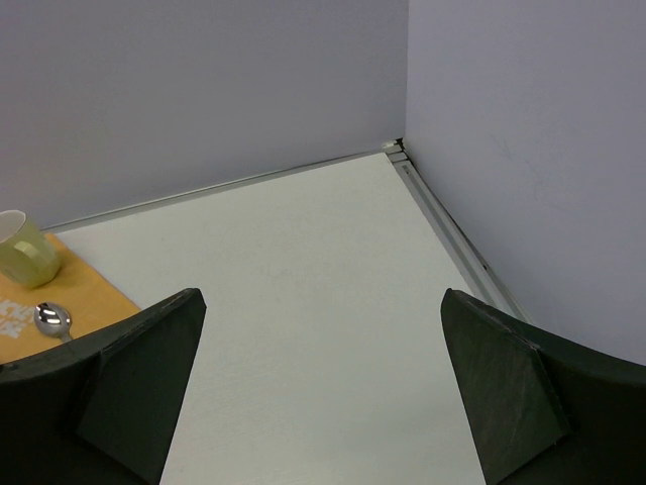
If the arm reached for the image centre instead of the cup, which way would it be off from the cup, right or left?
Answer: right
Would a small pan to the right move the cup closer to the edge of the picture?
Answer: yes
